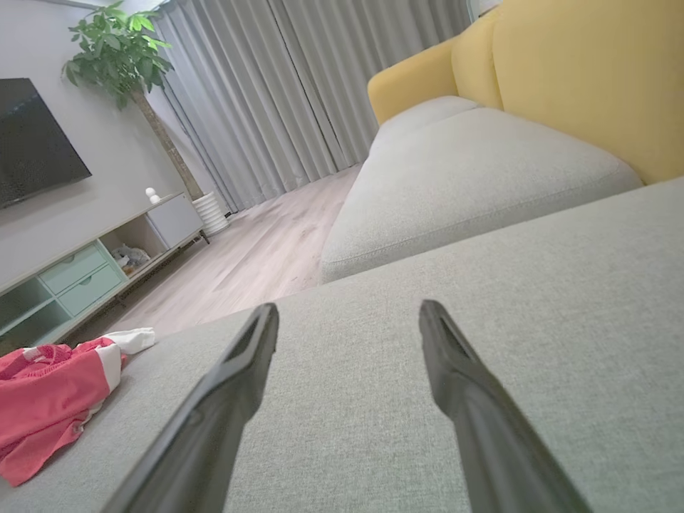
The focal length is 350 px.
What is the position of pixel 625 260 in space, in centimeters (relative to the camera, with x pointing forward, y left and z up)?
(26.8, -22.1, -0.3)

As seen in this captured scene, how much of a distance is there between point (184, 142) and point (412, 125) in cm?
294.1

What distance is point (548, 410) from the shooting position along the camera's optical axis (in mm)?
184

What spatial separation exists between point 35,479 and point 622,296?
1.811ft

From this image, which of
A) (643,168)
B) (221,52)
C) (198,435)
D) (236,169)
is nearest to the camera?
(198,435)

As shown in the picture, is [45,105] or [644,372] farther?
[45,105]

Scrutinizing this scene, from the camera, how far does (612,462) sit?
0.498 feet

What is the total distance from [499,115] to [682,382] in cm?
112.8

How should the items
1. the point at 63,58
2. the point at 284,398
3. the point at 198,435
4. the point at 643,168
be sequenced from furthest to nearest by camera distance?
the point at 63,58 → the point at 643,168 → the point at 284,398 → the point at 198,435

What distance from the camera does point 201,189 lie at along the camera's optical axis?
341.5 cm

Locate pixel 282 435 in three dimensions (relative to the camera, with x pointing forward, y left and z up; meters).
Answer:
(0.243, 0.043, -0.129)

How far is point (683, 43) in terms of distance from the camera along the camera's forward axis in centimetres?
42.2

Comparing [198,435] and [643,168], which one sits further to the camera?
[643,168]

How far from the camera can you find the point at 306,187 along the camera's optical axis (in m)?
3.687

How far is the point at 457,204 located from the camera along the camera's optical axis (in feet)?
1.998

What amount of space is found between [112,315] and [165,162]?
1701mm

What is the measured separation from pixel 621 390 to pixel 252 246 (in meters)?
2.363

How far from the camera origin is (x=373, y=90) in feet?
8.837

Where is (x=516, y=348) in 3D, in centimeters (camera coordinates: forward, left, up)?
(23.0, -11.7, -6.2)

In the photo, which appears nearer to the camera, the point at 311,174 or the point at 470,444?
the point at 470,444

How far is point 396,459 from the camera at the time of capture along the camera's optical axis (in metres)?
0.194

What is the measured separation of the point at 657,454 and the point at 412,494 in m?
0.116

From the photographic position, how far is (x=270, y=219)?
9.697 feet
